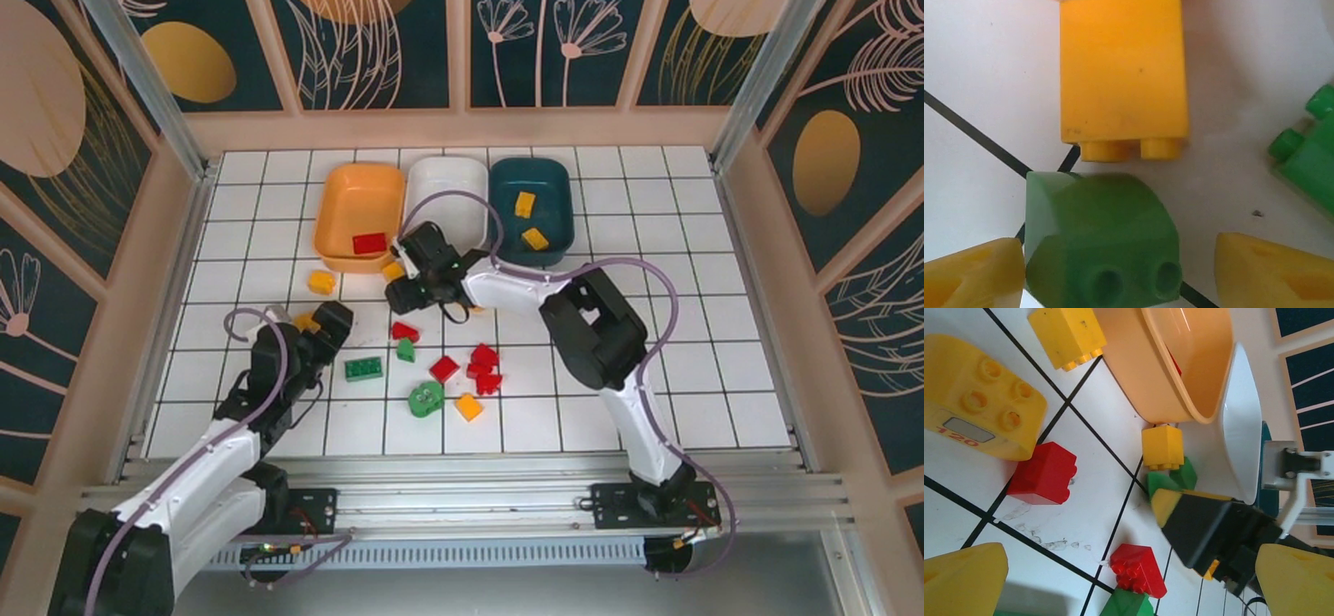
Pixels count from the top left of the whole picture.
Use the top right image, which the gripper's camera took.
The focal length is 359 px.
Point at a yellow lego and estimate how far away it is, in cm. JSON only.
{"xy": [1123, 63], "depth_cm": 8.8}
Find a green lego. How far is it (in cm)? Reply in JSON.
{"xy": [1099, 250], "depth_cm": 7.7}
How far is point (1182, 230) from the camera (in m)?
0.110
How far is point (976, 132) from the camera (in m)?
0.131
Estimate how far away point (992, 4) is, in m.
0.137
